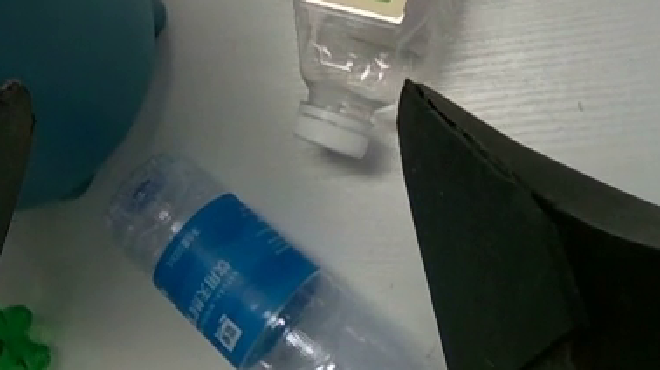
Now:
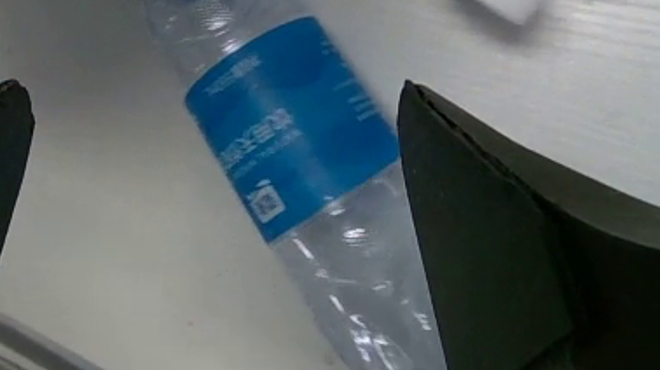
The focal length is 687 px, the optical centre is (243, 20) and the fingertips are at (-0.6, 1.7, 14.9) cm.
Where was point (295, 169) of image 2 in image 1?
[240, 299]
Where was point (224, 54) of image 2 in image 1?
[173, 234]
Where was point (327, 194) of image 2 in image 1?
[266, 310]
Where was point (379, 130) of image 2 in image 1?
[294, 255]
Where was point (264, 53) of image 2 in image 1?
[201, 225]
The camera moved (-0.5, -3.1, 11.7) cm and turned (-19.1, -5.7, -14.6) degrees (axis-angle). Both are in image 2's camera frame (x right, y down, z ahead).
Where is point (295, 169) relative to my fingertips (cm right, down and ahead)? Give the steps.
In image 1: (240, 299)
Lens distortion: small
Corrected for the turn = (240, 299) rotated by (19.1, 5.7, 14.6) degrees = (269, 58)
Parallax in y = 58 − 169 = -111 px
Pixels from centre = 58 − 20 = 38 px
Depth = (focal length × move down − pixels from centre × move ahead) / parallax = (687 × (-3.1) − 38 × 11.7) / (-111) = (-2129.7 − 444.6) / (-111) = -2574.3 / (-111) = 23.2 cm
Right of the camera = (x − centre x) × depth / focal length = (295 − 243) × 23.2 / 687 = 1.8 cm
Down from the camera = (y − centre y) × depth / focal length = (169 − 20) × 23.2 / 687 = 5.0 cm
From the fingertips = (right, down, depth) − fingertips = (1.8, 5.0, 23.2) − (-0.6, 1.7, 14.9) = (2.4, 3.3, 8.3) cm
Between the fingers? no
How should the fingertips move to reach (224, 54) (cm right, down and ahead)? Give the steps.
In image 1: (173, 234)
Lens distortion: small
Corrected for the turn = (173, 234) rotated by (19.1, 5.7, 14.6) degrees = (222, -15)
Parallax in y = -15 − 54 = -69 px
Pixels from centre = -15 − 20 = -35 px
Depth = (focal length × move down − pixels from centre × move ahead) / parallax = (687 × (-3.1) − (-35) × 11.7) / (-69) = (-2129.7 − (-409.5)) / (-69) = -1720.2 / (-69) = 24.9 cm
Right of the camera = (x − centre x) × depth / focal length = (224 − 243) × 24.9 / 687 = -0.7 cm
Down from the camera = (y − centre y) × depth / focal length = (54 − 20) × 24.9 / 687 = 1.2 cm
From the fingertips = (right, down, depth) − fingertips = (-0.7, 1.2, 24.9) − (-0.6, 1.7, 14.9) = (-0.1, -0.5, 10.0) cm
Between the fingers? no
